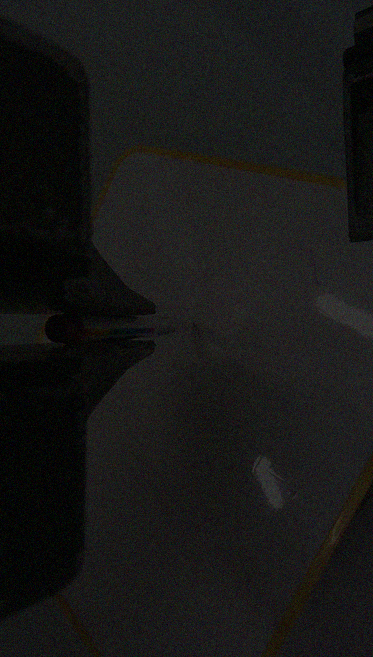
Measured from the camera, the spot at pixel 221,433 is 21 cm away.
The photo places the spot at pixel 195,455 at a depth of 22 cm.
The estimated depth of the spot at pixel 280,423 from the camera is 19 cm.
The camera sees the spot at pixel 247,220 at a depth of 22 cm.
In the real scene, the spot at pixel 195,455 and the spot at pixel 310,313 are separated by 11 cm, point to point.
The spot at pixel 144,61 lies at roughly 31 cm from the camera.
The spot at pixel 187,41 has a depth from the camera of 32 cm.
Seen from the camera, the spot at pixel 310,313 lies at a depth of 19 cm.
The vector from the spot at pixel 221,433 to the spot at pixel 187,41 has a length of 36 cm.
